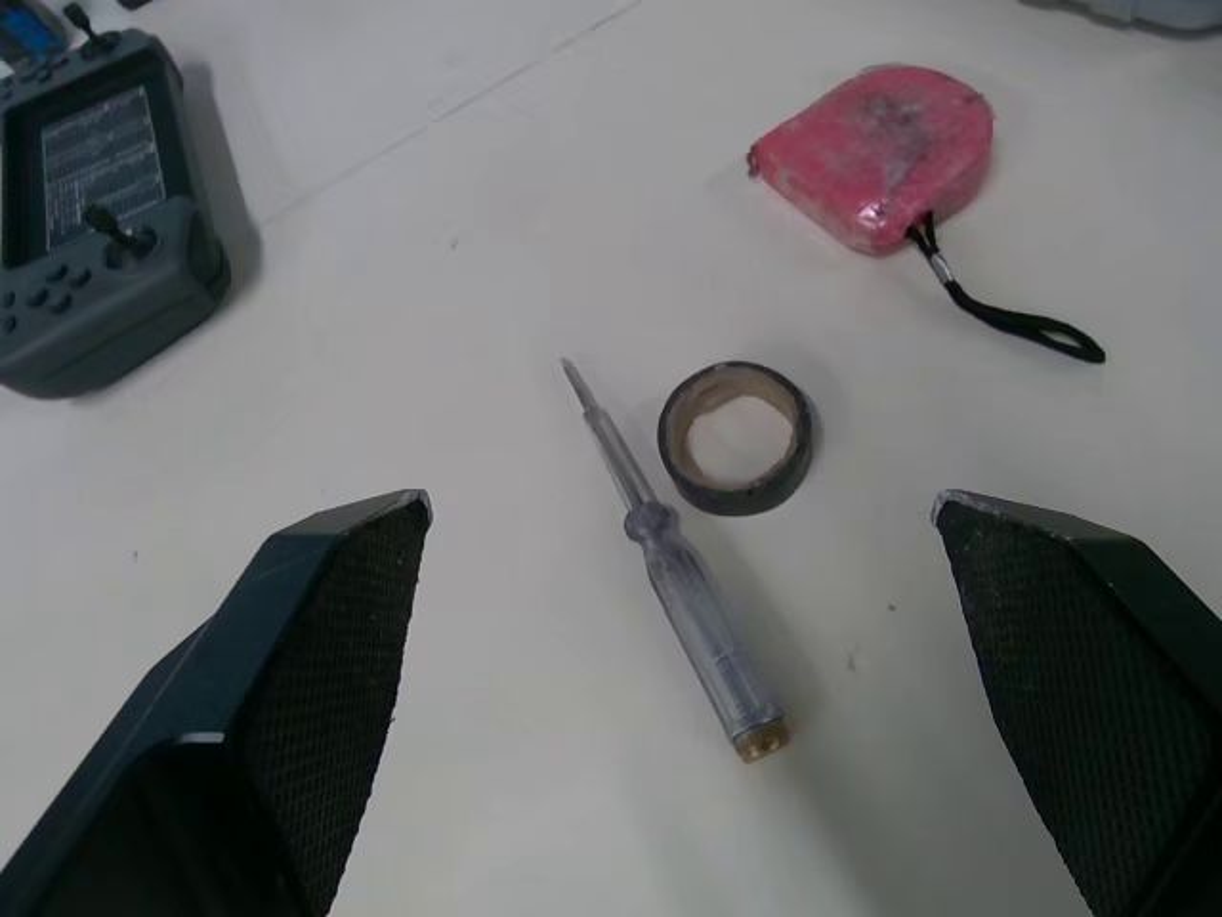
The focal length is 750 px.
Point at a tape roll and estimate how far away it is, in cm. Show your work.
Pixel: (715, 386)
Edges: (659, 438), (812, 438)
Size in pixels = 812 - 659 = 153 px
Physical size ~ 4.2 cm
Distance = focal length * physical size / size in pixels = 750 * 4.2 / 153 = 20.6 cm
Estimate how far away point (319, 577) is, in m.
0.069
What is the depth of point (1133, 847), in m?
0.064
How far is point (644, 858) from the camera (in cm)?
17.2
